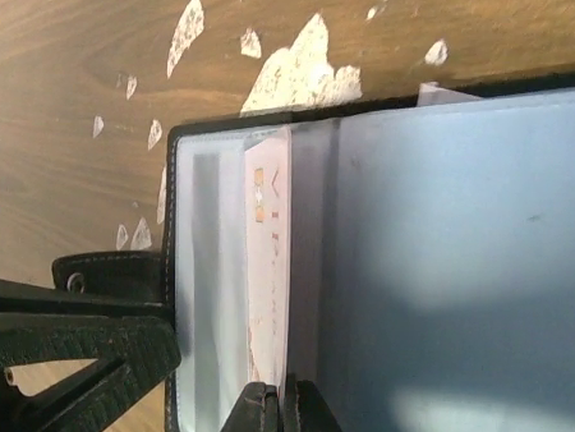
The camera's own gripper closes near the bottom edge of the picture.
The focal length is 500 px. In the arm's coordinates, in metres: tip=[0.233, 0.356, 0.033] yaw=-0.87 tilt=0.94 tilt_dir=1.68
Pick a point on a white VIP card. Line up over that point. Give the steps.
White VIP card: pixel (267, 161)
Spot straight below the gripper: (360, 387)
Error right in the picture ≈ -0.008 m
Error up in the picture ≈ 0.050 m
Picture right, in the arm's axes = (cos(yaw), sin(yaw)) = (cos(-0.87), sin(-0.87)) = (0.645, -0.764)
Picture up, in the arm's axes = (-sin(yaw), cos(yaw)) = (0.764, 0.645)
Move = error right * picture right + error up * picture up = -0.008 * (0.645, -0.764) + 0.050 * (0.764, 0.645) = (0.033, 0.038) m
New position = tip + move = (0.233, 0.356) + (0.033, 0.038) = (0.266, 0.394) m
Distance to move = sqrt(0.033^2 + 0.038^2) = 0.050 m
Already lined up (within 0.02 m)? 0.050 >= 0.02, so no
